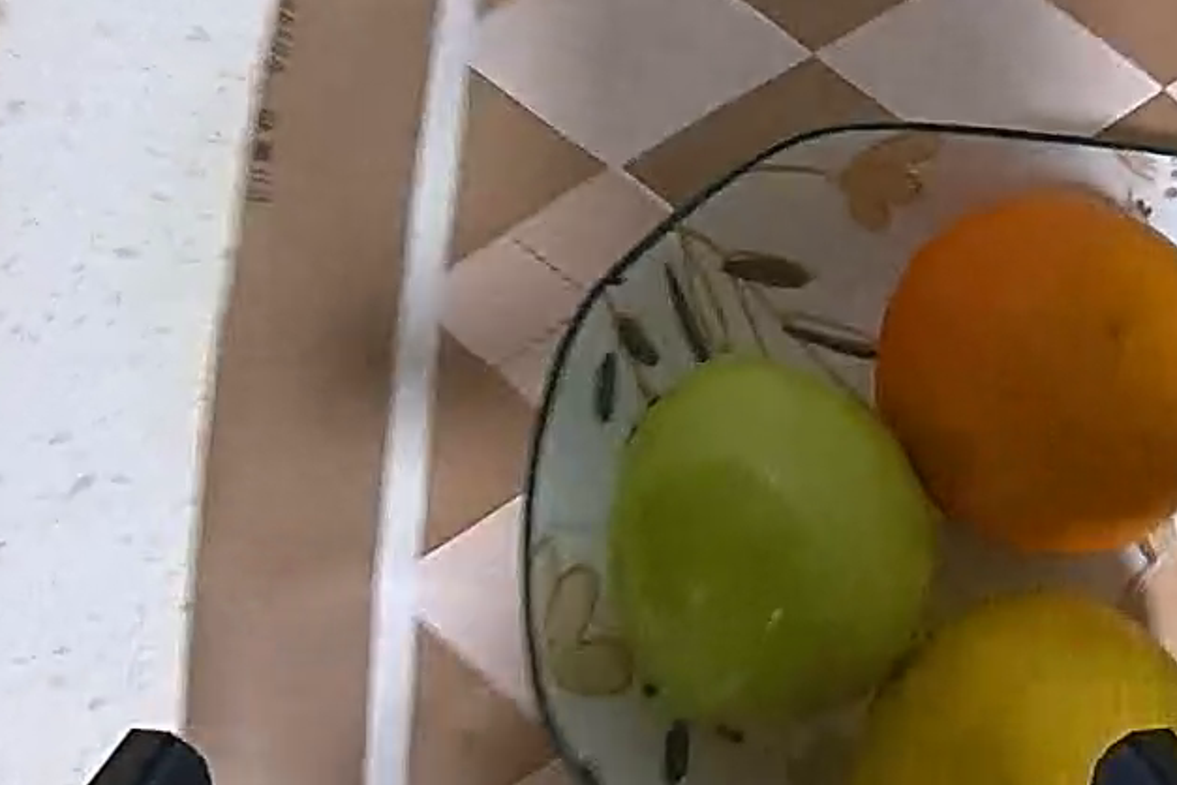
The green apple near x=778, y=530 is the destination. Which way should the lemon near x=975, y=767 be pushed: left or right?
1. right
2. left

2.

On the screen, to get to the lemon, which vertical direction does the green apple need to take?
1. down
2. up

1.

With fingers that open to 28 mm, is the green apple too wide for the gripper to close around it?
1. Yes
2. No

1.

